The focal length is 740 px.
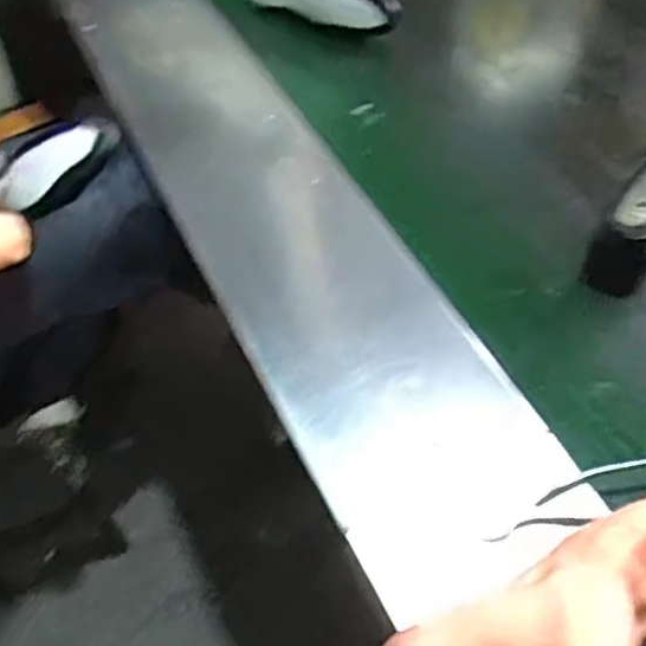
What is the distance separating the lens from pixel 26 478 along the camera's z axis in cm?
134.7

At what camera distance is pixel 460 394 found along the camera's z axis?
0.745 meters

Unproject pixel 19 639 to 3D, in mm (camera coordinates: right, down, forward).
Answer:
(-566, 592, 1376)

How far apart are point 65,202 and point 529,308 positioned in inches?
23.68

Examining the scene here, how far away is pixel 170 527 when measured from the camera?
1411 mm

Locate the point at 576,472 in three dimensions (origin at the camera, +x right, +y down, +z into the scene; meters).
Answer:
(0.236, 0.139, 0.670)

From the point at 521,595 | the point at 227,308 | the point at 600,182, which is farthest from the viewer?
the point at 600,182

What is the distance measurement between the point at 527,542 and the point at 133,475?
93.4 cm

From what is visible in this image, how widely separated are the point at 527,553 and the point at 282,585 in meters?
0.841

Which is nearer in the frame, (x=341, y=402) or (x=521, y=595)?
(x=521, y=595)

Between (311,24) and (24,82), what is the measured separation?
123.2 cm

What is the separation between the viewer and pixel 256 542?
55.60 inches

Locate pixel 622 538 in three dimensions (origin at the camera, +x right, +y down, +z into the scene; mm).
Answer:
(121, 87, 288)

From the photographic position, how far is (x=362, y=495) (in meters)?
0.699

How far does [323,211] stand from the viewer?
3.086 ft

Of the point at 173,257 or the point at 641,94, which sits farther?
the point at 641,94

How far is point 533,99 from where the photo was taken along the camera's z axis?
1218 mm

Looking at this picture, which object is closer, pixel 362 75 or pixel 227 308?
pixel 227 308

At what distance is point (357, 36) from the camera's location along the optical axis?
4.007 feet

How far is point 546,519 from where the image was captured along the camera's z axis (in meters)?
0.655

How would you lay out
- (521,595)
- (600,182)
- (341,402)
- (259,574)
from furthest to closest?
1. (259,574)
2. (600,182)
3. (341,402)
4. (521,595)

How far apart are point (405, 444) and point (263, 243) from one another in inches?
14.16

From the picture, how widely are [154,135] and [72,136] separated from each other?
0.347 meters
